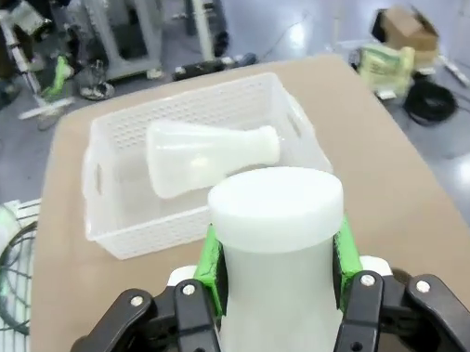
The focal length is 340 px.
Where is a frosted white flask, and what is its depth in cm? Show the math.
Pixel: (190, 156)
Opposite edges: (147, 159), (279, 159)
Size in pixels = 279 - 147 = 132 px
Actual size: about 16.9 cm
Distance = focal length * actual size / size in pixels = 340 * 16.9 / 132 = 43.5 cm
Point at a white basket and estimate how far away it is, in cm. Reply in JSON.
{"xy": [118, 218], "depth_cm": 41.1}
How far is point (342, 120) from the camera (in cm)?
53.3
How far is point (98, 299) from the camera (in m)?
0.346
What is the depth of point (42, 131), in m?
1.898
